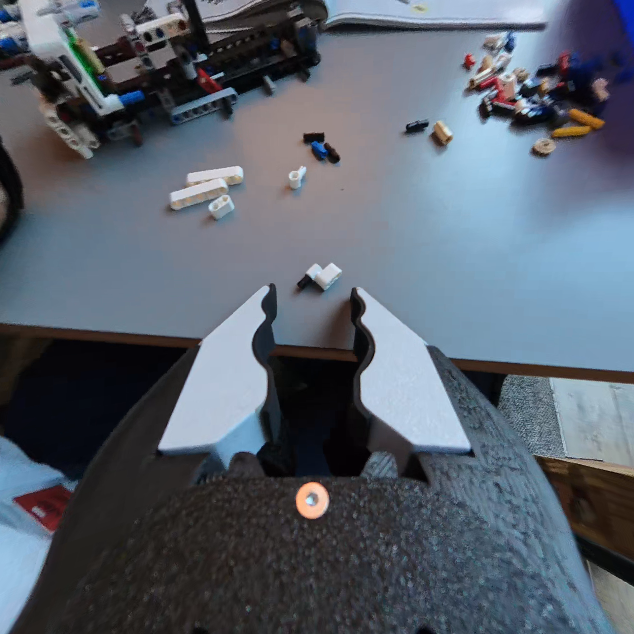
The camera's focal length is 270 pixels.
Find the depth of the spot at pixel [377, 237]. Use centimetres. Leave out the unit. 17.0
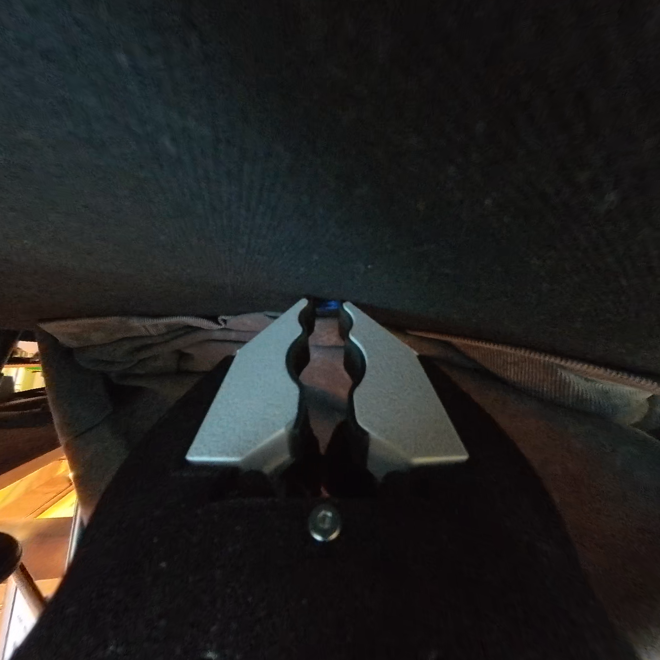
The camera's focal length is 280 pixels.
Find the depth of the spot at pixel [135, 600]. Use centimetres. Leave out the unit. 4.1
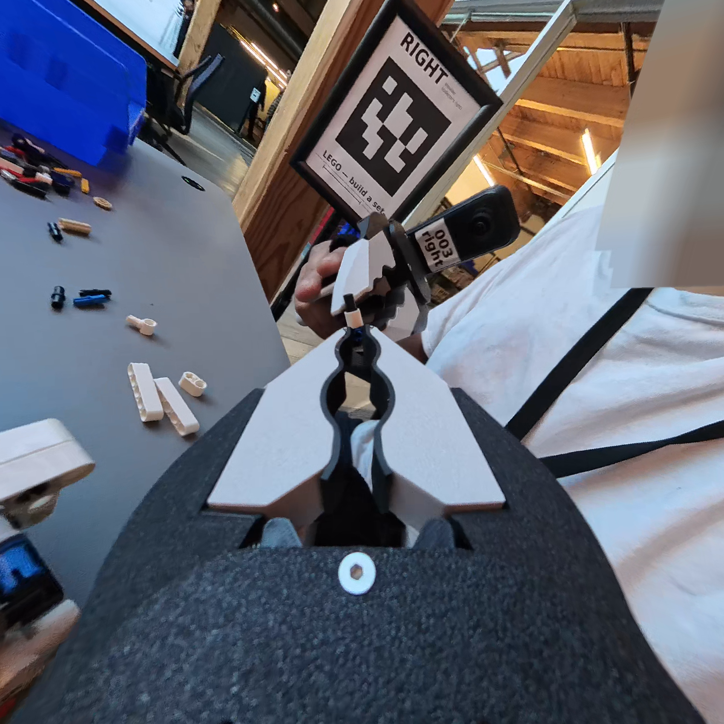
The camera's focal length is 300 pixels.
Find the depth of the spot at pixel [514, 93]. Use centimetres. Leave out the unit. 195.1
